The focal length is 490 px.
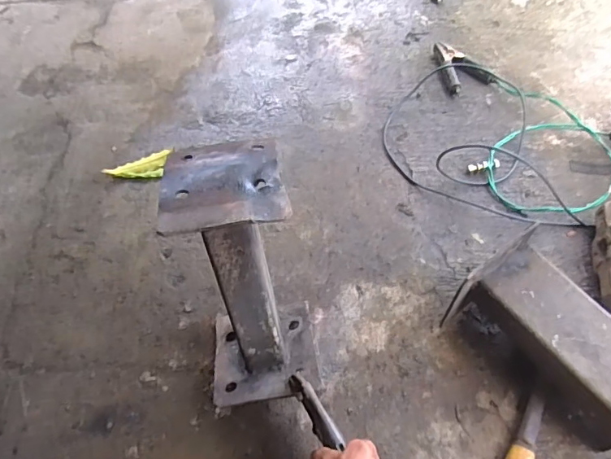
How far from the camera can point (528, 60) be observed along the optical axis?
3.105 feet

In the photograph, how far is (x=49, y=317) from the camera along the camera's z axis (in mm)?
687

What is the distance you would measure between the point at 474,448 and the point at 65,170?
73.5 centimetres

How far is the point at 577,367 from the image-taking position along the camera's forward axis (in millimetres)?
528

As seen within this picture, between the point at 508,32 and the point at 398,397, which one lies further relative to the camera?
the point at 508,32

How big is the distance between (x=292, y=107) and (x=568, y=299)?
1.845 ft

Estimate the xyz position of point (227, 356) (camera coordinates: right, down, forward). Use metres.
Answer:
(-0.097, 0.160, 0.626)

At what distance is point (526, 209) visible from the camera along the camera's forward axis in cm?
75.7

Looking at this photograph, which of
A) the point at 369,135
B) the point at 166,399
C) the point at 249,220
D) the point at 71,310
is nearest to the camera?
the point at 249,220

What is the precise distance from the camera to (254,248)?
0.499 m

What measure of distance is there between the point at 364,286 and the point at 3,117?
0.705m

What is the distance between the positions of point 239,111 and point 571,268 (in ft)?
1.999

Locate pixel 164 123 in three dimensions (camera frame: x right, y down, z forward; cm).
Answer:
(-24.8, -18.8, 88.6)

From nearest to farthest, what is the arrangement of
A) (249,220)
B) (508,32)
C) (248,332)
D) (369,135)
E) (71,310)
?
1. (249,220)
2. (248,332)
3. (71,310)
4. (369,135)
5. (508,32)

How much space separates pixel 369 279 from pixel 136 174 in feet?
1.374

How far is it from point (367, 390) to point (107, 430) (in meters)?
0.319

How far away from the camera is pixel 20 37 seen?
101.8 cm

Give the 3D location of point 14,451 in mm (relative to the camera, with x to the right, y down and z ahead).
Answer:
(-340, 259, 594)

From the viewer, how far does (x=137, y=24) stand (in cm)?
103.6

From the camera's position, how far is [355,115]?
88.9 cm

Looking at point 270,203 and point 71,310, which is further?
point 71,310

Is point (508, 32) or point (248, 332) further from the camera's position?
point (508, 32)

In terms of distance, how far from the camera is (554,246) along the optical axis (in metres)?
0.721
